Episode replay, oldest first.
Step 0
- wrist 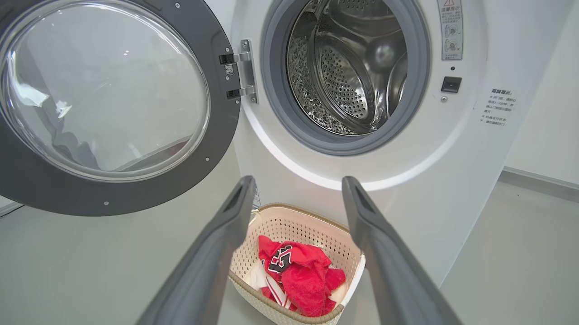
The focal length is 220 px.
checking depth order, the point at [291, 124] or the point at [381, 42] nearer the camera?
point at [291, 124]
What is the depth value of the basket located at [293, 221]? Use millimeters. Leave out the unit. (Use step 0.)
582
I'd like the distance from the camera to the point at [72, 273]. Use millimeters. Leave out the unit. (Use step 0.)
599
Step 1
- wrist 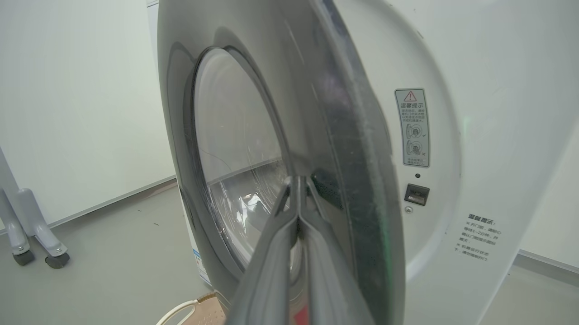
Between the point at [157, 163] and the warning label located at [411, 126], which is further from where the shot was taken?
point at [157, 163]
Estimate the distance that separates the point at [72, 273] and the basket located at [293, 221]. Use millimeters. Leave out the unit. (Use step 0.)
652
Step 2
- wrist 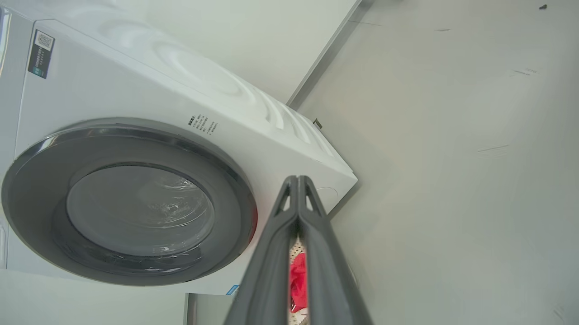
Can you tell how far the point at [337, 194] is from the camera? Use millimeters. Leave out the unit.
552
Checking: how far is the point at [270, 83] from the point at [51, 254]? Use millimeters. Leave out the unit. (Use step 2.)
893
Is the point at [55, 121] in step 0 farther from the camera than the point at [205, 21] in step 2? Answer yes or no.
No.
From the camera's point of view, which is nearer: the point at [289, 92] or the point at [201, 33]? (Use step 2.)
point at [201, 33]
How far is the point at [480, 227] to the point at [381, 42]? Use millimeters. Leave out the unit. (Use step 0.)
642
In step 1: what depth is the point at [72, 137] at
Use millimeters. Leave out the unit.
767
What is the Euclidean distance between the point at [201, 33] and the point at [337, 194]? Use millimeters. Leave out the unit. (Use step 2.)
788
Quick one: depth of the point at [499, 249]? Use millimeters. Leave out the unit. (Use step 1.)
189
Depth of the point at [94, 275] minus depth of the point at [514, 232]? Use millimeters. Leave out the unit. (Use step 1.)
515
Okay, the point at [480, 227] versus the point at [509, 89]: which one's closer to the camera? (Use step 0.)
point at [509, 89]
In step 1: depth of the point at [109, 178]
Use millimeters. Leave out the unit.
889
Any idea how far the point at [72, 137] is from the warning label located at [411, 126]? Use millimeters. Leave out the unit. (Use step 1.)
1059
